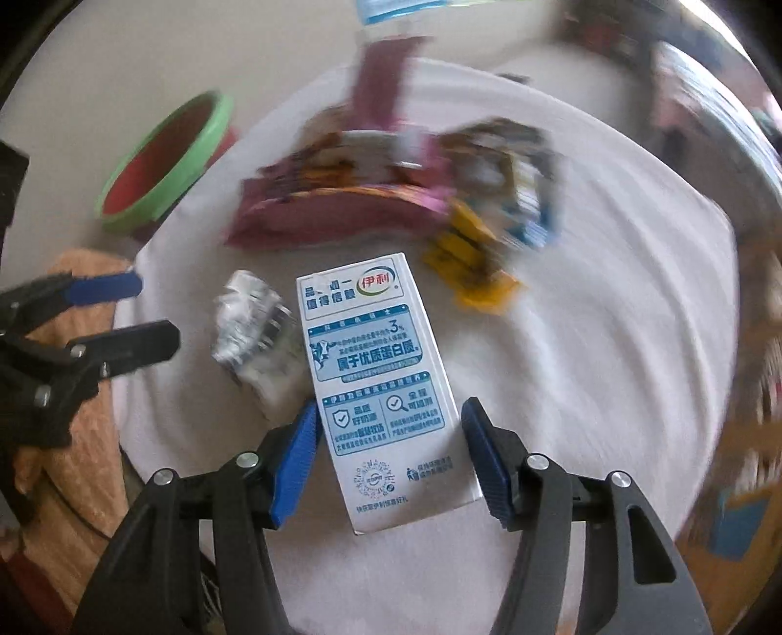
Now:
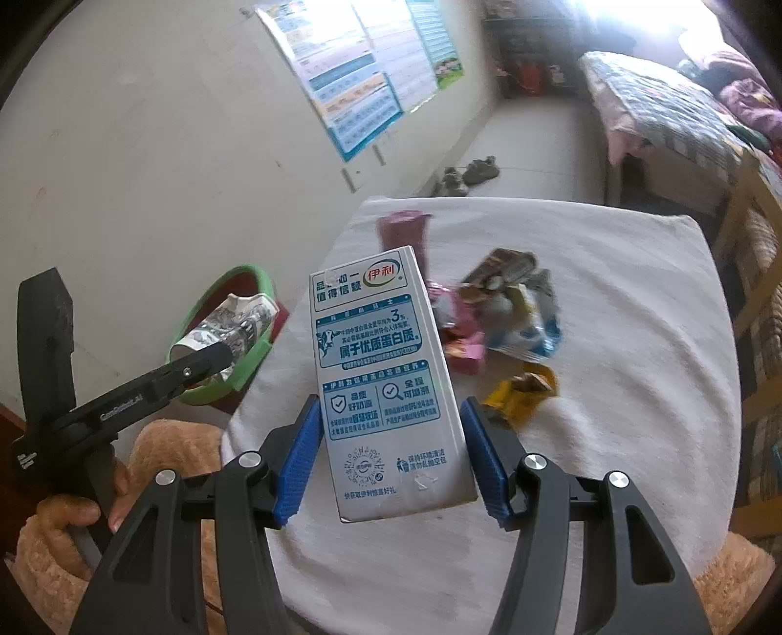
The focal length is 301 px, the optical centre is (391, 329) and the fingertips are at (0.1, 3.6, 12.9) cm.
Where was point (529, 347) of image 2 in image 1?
[506, 226]
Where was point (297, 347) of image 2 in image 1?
[231, 175]
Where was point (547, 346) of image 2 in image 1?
[529, 235]
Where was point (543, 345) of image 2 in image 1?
[524, 231]
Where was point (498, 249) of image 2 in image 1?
[501, 118]
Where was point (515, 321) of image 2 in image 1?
[499, 194]
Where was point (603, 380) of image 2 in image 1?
[590, 316]
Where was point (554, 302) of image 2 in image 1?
[555, 190]
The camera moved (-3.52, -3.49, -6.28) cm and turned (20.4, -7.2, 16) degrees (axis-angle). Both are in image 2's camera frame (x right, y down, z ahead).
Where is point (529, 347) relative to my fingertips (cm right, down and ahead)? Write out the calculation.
Match in image 1: (506, 226)
Lens distortion: too large to triangulate
Depth by eye ~ 21.9 cm
Right of the camera ~ 10.8 cm
Down from the camera ~ 1.4 cm
From the fingertips = (right, down, depth) - fingertips = (10.8, 1.4, 21.9) - (0.1, 3.6, 12.9) = (10.7, -2.2, 9.0) cm
Is that point where the fingertips would close? no
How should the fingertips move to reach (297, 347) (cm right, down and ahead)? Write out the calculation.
Match in image 1: (231, 175)
Lens distortion: too large to triangulate
Depth by eye ~ 34.6 cm
Right of the camera ~ -11.2 cm
Down from the camera ~ 2.1 cm
From the fingertips = (right, down, depth) - fingertips = (-11.2, 2.1, 34.6) - (0.1, 3.6, 12.9) = (-11.3, -1.5, 21.7) cm
Is that point where the fingertips would close? no
